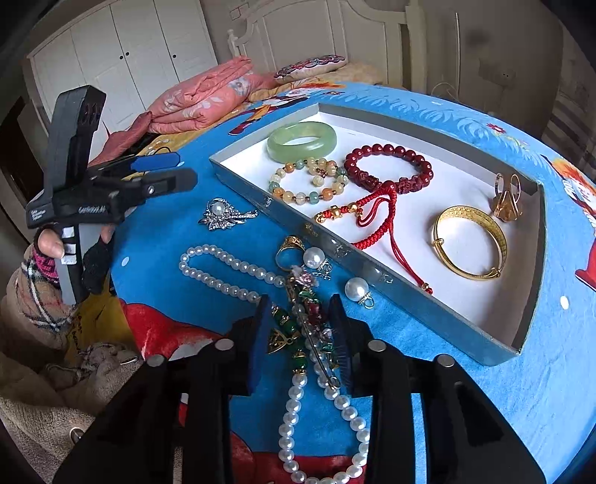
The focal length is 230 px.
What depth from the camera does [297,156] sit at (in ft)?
0.705

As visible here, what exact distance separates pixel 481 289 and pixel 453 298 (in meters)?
0.023

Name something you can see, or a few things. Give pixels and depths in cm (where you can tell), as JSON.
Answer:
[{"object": "mixed bead bracelet", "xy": [309, 181]}, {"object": "tray", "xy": [390, 286], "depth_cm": 11.3}, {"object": "gold ring", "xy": [506, 201]}, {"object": "red cord bracelet", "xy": [372, 213]}, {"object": "red bead bracelet", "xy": [388, 168]}, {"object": "green jade bangle", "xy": [301, 142]}]

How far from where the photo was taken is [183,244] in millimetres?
190

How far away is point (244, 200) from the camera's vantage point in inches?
8.20

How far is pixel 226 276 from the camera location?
15.9 cm

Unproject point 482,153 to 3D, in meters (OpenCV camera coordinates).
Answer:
(0.174, -0.089, 0.154)

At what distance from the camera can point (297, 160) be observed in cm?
21.4

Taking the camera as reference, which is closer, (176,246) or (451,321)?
(451,321)

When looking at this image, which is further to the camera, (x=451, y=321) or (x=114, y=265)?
(x=114, y=265)

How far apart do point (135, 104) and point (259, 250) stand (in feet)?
7.474

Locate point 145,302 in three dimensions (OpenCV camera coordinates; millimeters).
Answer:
(-130, 47, 158)

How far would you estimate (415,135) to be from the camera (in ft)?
0.667

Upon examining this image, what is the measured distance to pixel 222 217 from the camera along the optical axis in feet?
0.628

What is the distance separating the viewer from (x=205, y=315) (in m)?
0.142

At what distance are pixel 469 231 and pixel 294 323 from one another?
142 millimetres

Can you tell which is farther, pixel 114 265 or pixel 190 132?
pixel 190 132

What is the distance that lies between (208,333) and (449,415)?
0.137 metres
